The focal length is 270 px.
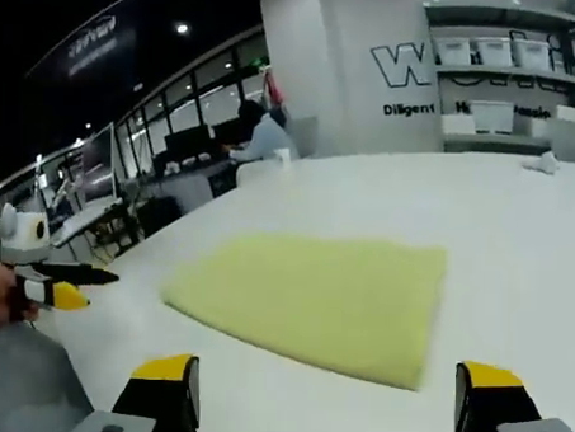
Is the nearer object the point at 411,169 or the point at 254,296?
the point at 254,296

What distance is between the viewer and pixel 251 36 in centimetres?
329.8

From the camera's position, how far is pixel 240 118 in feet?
7.55

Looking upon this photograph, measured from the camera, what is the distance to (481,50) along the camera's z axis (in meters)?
1.32

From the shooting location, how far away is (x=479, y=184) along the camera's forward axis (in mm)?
535

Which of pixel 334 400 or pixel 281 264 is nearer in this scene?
pixel 334 400

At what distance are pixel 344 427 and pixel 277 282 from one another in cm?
22.4

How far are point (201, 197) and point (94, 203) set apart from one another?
1.67 m

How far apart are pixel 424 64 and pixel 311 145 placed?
139.2 cm

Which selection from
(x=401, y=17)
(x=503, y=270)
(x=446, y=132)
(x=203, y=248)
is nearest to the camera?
(x=503, y=270)

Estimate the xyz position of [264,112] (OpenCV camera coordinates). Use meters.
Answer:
(-0.222, -0.928, 2.285)

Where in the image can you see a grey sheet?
(9, 393)

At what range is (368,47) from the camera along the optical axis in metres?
2.25

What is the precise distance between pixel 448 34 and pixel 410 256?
8.658 ft

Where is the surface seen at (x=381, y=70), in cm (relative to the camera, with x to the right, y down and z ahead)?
(88.0, -148.2, 229.0)

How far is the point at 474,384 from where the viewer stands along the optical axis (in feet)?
0.21

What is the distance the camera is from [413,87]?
2.20 m

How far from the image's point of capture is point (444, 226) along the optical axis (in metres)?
0.39
